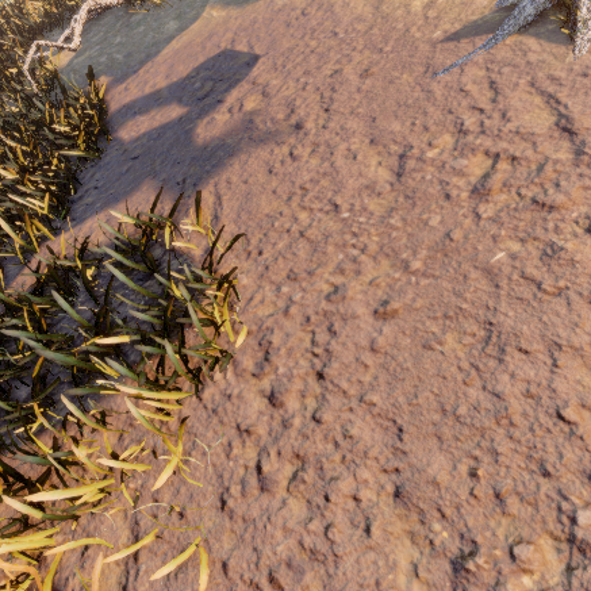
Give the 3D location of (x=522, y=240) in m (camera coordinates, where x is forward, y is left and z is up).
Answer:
(4.56, -2.47, 0.59)

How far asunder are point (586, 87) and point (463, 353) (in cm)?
410

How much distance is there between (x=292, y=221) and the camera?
6.26 metres

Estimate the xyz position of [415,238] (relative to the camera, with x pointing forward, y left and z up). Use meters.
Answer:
(5.17, -1.47, 0.68)

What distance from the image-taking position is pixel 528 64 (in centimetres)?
614

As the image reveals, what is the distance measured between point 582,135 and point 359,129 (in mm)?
3136

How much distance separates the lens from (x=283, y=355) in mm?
4920

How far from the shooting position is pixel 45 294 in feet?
25.0

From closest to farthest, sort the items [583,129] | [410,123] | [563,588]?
1. [563,588]
2. [583,129]
3. [410,123]

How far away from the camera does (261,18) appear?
433 inches

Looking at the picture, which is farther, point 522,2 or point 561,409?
point 522,2

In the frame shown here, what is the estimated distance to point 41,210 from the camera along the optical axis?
352 inches

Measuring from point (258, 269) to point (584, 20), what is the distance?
5644mm

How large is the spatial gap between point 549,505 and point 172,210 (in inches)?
242

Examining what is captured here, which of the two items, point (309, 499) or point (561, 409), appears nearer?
point (561, 409)

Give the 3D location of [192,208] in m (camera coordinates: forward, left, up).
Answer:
(7.44, 1.69, 1.43)

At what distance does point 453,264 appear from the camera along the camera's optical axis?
4.74m

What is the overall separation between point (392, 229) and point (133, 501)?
4252mm

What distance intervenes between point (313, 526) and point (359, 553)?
459mm

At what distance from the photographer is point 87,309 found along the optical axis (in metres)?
6.55

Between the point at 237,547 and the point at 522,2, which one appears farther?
the point at 522,2

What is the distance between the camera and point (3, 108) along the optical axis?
1467 centimetres

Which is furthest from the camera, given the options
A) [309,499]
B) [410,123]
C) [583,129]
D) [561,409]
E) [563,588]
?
[410,123]
